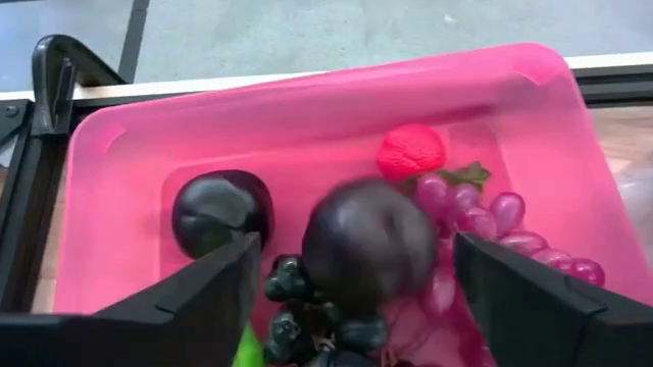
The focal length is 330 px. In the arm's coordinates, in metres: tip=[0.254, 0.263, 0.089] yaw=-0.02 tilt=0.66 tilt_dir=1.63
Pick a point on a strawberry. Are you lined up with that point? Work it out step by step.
Strawberry: at (411, 156)
Spot straight below the gripper: (358, 252)
Offset right in the picture ≈ 0.032 m
Offset up in the picture ≈ 0.057 m
Picture right, in the arm's axes = (cos(yaw), sin(yaw)) = (cos(-0.02), sin(-0.02)) = (1.000, -0.020)
Picture up, in the arm's axes = (-sin(yaw), cos(yaw)) = (0.020, 1.000)
Move = offset right × picture right + offset up × picture up = 0.032 × (1.000, -0.020) + 0.057 × (0.020, 1.000) = (0.033, 0.056) m
Goal = tip + move = (0.254, 0.263) + (0.033, 0.056) = (0.287, 0.319) m
Length of the move = √(0.033² + 0.056²) = 0.065 m
Lined up (within 0.02 m)? 0.065 ≥ 0.02, so no
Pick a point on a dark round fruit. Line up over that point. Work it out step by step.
Dark round fruit: at (222, 202)
Spot straight below the gripper: (358, 252)
Offset right in the picture ≈ -0.067 m
Offset up in the picture ≈ 0.029 m
Picture right, in the arm's axes = (cos(yaw), sin(yaw)) = (cos(-0.02), sin(-0.02)) = (1.000, -0.020)
Picture up, in the arm's axes = (-sin(yaw), cos(yaw)) = (0.020, 1.000)
Move = offset right × picture right + offset up × picture up = -0.067 × (1.000, -0.020) + 0.029 × (0.020, 1.000) = (-0.066, 0.030) m
Goal = tip + move = (0.254, 0.263) + (-0.066, 0.030) = (0.188, 0.293) m
Length of the move = √((-0.066)² + 0.030²) = 0.072 m
Lined up before the move (within 0.02 m)? 0.072 ≥ 0.02, so no
